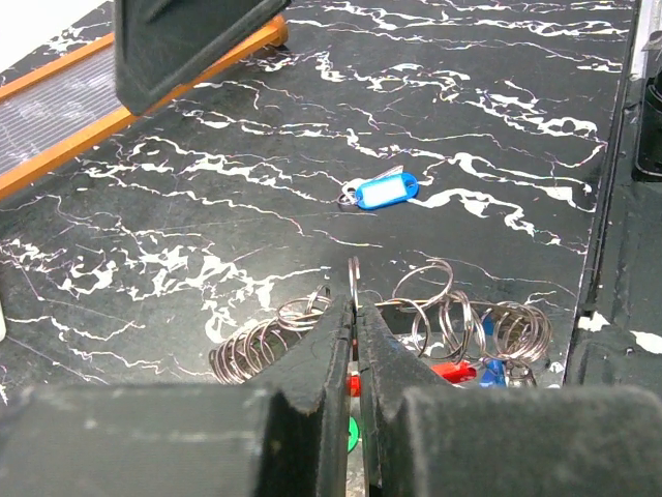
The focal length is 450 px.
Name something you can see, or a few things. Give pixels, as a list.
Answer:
- keyring (353, 278)

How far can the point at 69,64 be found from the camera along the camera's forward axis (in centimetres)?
53.4

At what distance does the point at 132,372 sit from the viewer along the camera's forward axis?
0.287 metres

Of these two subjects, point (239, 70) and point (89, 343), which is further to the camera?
point (239, 70)

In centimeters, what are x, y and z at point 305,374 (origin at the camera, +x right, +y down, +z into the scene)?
(-0.4, 2.3, 8.2)

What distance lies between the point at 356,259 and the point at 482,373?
0.112 metres

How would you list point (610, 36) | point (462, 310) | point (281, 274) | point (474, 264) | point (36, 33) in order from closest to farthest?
point (462, 310), point (474, 264), point (281, 274), point (610, 36), point (36, 33)

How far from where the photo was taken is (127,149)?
0.439m

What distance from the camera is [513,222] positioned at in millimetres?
304

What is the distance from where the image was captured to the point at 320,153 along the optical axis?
385 millimetres

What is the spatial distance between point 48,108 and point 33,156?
8.3 centimetres

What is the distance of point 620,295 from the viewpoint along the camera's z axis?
10.20 inches

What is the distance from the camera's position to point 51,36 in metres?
0.634

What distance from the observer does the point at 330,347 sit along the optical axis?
97 millimetres

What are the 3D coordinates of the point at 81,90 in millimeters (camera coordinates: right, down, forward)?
(-272, -172, 505)

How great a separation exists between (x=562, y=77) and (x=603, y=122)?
7.0 centimetres

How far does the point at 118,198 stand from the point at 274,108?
6.44 inches

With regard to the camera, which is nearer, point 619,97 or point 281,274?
point 281,274
